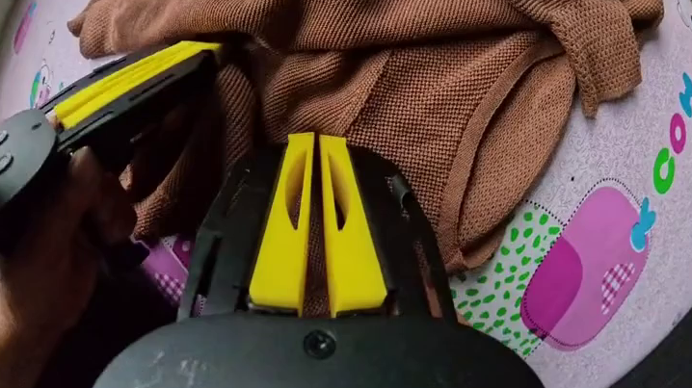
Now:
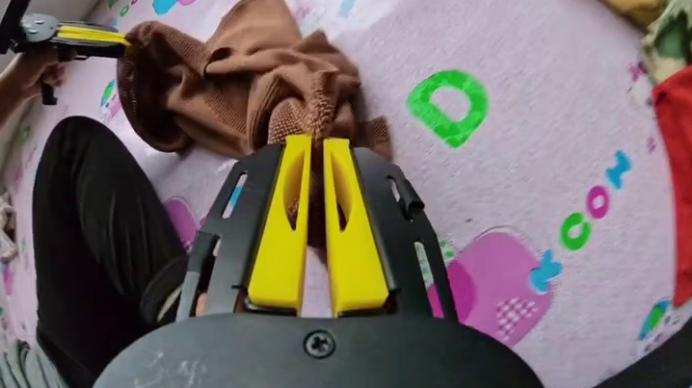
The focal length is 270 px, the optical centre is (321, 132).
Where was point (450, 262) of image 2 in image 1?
[557, 238]
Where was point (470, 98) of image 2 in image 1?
hidden
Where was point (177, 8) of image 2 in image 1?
out of view
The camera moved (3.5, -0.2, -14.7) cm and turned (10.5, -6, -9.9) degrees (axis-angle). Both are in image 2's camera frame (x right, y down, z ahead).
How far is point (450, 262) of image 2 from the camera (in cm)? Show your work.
Same point in image 1: (557, 238)
Lens distortion: too large to triangulate
Depth ~ 26.3 cm
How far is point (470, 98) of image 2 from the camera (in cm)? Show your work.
Same point in image 1: hidden, so can't triangulate
Depth ~ 31.3 cm
